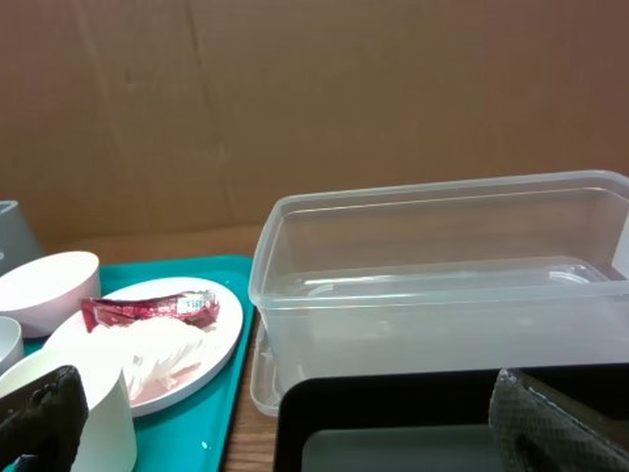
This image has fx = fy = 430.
If this photo were flipped vertically, would the small white cup at (108,452) appear on the right or left side of the gripper? Answer in JSON.
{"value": "left"}
Does the plate at (156,399) appear somewhere other than right of the photo's centre? Answer in JSON.
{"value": "yes"}
Is a leftward sweep from the image centre the one that risks meeting the red wrapper at (191,307)? Answer in JSON.
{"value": "yes"}
Is the claim 'the plate at (156,399) is not on the left side of the photo' correct? Answer in JSON.
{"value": "no"}
